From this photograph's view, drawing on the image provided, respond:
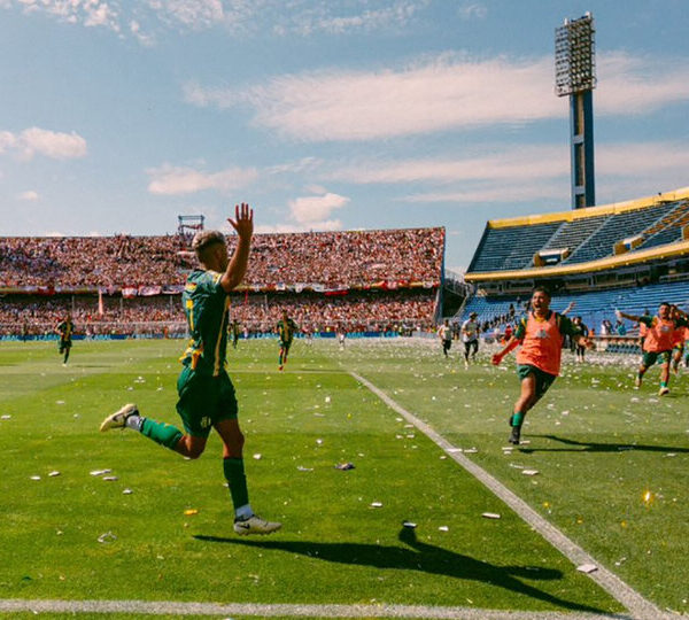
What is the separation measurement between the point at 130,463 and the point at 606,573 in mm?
5157

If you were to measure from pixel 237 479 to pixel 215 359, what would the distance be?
2.96 feet

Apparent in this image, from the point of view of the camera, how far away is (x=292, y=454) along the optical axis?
7949 millimetres

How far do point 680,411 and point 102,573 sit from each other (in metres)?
10.6

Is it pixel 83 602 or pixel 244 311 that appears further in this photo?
pixel 244 311

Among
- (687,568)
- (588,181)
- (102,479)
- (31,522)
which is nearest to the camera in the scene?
(687,568)

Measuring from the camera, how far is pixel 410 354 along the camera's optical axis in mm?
32750

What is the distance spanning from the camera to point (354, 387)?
1634 cm

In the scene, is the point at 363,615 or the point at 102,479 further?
the point at 102,479

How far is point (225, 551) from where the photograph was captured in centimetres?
455

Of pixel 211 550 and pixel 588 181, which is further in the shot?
pixel 588 181

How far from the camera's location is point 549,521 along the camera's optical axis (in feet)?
17.1

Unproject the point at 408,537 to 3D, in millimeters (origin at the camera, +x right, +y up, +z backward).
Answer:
(459, -1640, -4840)

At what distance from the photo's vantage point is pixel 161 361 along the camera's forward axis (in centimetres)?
2836

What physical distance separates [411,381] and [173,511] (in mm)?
12739

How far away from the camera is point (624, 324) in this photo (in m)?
41.7

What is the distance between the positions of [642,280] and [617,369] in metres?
30.3

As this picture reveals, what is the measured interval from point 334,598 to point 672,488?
393 centimetres

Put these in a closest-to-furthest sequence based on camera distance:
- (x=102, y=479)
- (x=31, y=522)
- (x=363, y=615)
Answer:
(x=363, y=615), (x=31, y=522), (x=102, y=479)

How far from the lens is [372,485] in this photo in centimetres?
641

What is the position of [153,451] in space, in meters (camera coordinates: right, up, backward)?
(-2.30, -1.70, -8.08)

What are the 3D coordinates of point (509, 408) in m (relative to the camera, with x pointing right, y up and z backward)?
(3.02, -1.80, -12.33)

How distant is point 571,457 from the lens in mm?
7766
